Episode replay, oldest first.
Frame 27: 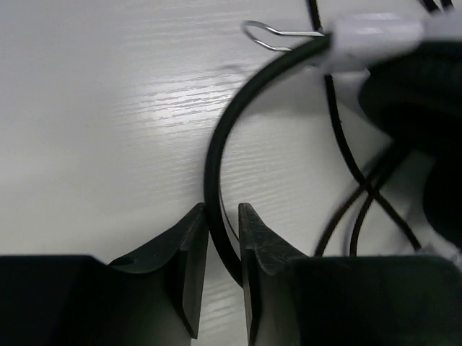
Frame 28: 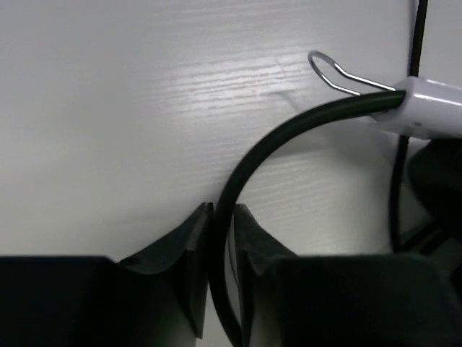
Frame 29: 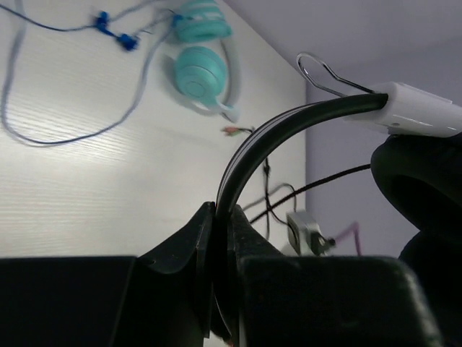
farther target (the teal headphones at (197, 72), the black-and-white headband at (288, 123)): teal headphones
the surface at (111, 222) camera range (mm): 363
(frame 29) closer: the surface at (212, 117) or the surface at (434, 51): surface at (212, 117)
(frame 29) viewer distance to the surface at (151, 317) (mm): 47
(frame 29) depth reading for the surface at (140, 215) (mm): 398
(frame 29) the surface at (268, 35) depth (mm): 699
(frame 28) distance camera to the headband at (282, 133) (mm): 115
